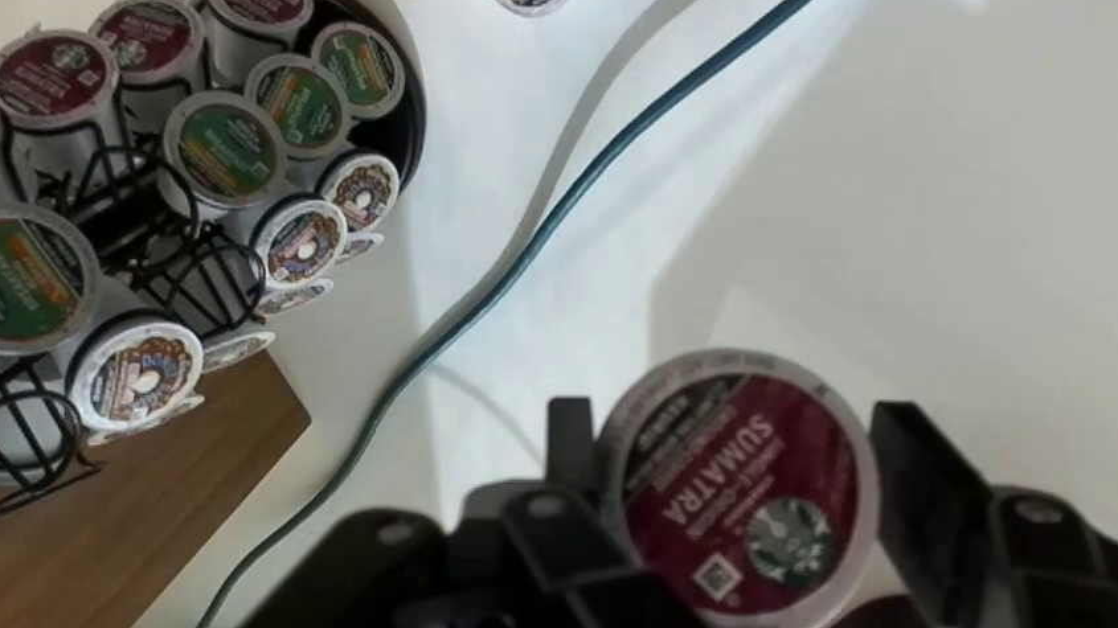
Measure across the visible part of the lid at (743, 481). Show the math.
True size ≈ 4.4 cm
Opposite edges: (638, 383), (854, 586)
Size in the image = √((854 - 638)² + (586 - 383)²) = 296 px
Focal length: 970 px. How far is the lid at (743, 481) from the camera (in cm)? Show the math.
Distance = focal length × true size / size in the image = 970 × 4.4 / 296 = 14.4 cm
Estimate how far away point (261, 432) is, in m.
0.621
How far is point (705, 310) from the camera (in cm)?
55.6
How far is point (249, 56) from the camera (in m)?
0.454
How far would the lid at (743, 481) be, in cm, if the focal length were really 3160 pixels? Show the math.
Distance = focal length × true size / size in the image = 3160 × 4.4 / 296 = 47.0 cm
